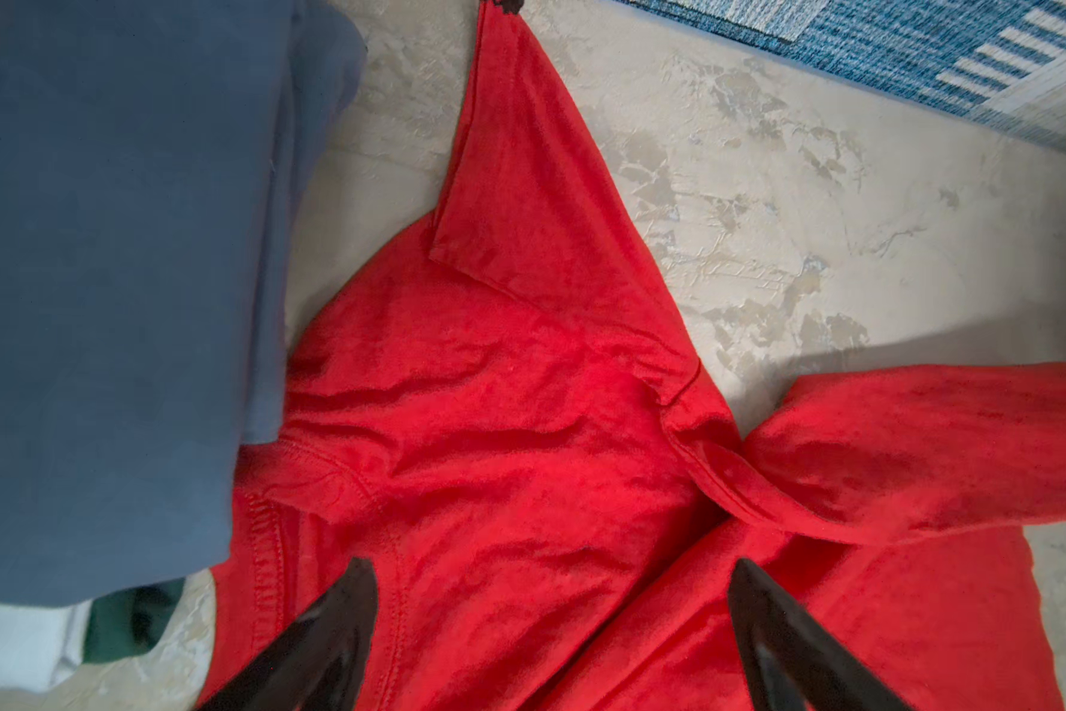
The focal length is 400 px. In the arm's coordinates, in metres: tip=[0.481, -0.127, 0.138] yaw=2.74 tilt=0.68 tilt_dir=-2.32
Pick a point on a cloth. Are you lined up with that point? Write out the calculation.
Cloth: at (169, 105)
Spot straight below the gripper: (489, 493)
Error right in the image ≈ -0.111 m
Error up in the image ≈ 0.126 m
Image right, in the arm's axes = (cos(yaw), sin(yaw)) = (cos(2.74), sin(2.74)) = (-0.920, 0.391)
Image up, in the arm's axes = (-sin(yaw), cos(yaw)) = (-0.391, -0.920)
Move = error right × image right + error up × image up = -0.111 × (-0.920, 0.391) + 0.126 × (-0.391, -0.920) = (0.053, -0.159) m
Goal = tip + move = (0.481, -0.127) + (0.053, -0.159) = (0.534, -0.286) m
Distance to move = √(0.053² + (-0.159)²) = 0.168 m
Lined up (within 0.02 m)? 0.168 ≥ 0.02, so no
